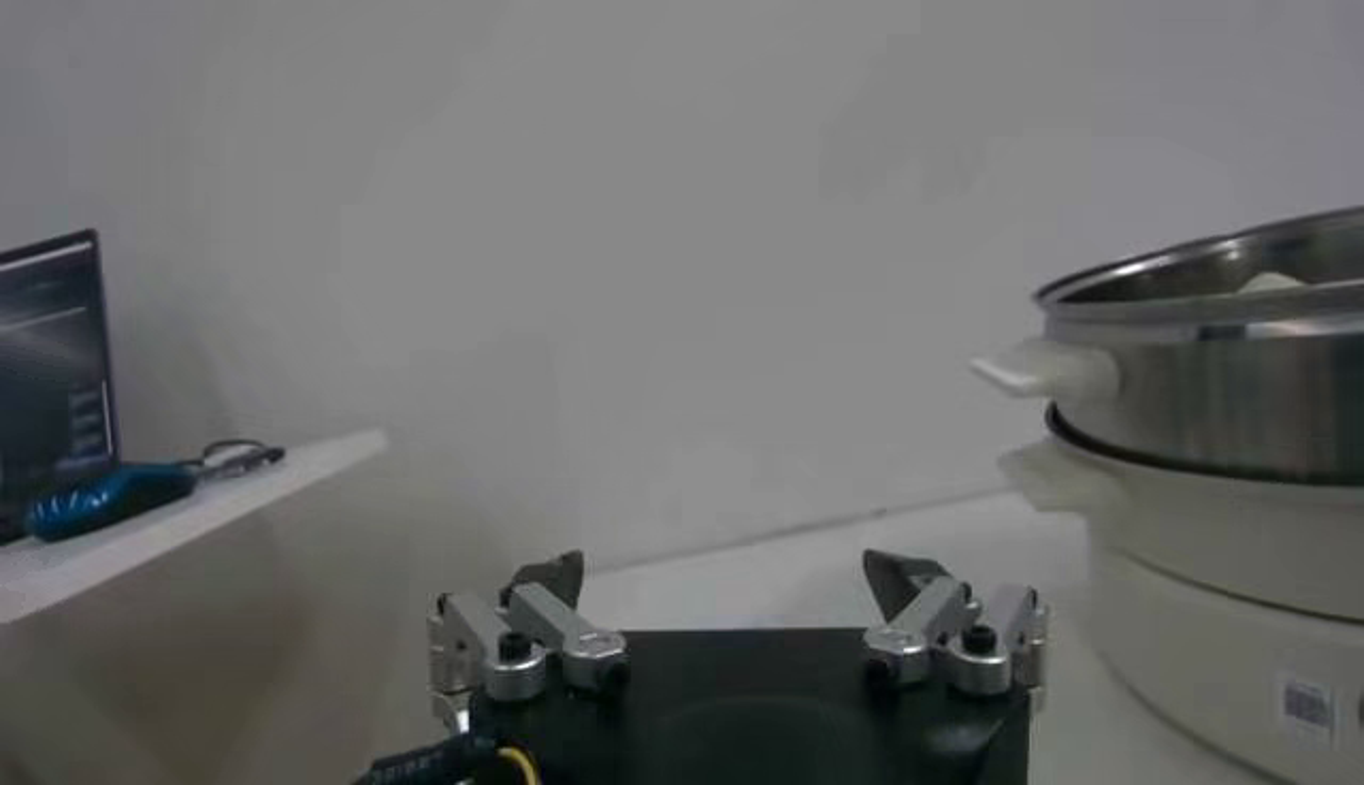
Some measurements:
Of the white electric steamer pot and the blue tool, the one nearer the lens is the white electric steamer pot.
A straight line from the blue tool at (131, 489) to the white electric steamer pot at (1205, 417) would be 22.9 in long.
